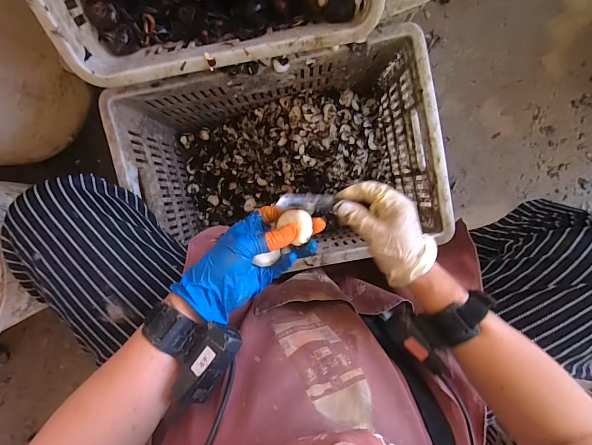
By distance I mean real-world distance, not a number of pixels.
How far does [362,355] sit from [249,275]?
0.475ft

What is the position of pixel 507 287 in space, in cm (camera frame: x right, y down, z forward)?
(25.9, 8.0, 39.4)

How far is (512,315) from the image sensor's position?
383mm

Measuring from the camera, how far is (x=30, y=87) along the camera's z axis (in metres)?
0.535

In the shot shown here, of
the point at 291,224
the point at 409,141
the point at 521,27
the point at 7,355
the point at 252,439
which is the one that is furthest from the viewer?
the point at 7,355

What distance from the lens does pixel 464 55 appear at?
712mm

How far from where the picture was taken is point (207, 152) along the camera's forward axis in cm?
70.7

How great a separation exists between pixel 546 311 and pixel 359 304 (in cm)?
21.2

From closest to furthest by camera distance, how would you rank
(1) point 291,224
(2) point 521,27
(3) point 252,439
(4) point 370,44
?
(3) point 252,439 → (1) point 291,224 → (4) point 370,44 → (2) point 521,27

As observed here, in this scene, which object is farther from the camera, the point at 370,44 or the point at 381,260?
the point at 370,44

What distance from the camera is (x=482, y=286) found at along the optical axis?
40.6 cm

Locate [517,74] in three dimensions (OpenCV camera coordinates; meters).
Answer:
(0.491, -0.329, 0.717)

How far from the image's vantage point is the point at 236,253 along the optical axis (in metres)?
0.310

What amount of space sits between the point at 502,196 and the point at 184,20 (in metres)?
0.720

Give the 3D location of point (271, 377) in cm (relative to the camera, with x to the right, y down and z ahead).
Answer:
(-2.4, 15.0, 31.4)

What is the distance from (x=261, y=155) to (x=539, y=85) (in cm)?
63.8

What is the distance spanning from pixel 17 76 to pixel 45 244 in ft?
1.057

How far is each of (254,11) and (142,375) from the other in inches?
16.16

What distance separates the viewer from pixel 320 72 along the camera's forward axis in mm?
517

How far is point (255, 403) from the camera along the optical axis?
0.965 ft

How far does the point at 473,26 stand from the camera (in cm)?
70.8

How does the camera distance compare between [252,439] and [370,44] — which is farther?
[370,44]
